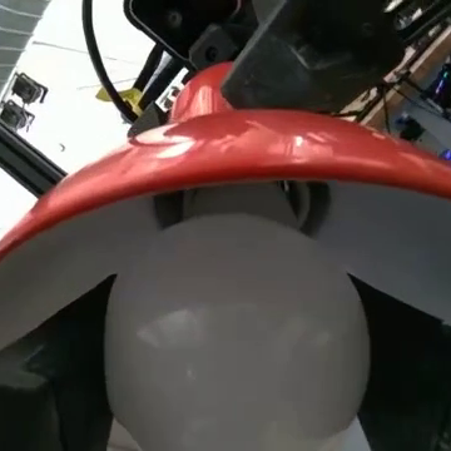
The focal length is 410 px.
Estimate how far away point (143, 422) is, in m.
0.074
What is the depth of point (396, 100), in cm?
160.1
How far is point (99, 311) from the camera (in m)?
0.083
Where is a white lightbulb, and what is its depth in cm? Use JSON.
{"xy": [237, 338], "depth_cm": 7.1}
